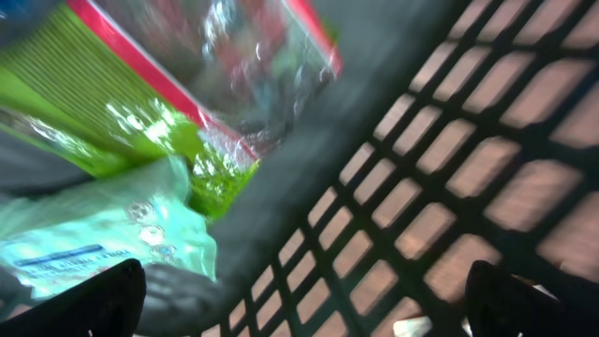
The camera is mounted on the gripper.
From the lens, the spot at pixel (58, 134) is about 176 mm away.
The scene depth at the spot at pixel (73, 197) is 190 mm.
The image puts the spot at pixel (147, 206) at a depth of 177 mm.
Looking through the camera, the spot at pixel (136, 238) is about 186 mm away.
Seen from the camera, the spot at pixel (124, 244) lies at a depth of 186 mm.
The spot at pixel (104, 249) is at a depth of 185 mm.
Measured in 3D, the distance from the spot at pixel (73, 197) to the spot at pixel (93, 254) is 38 mm.
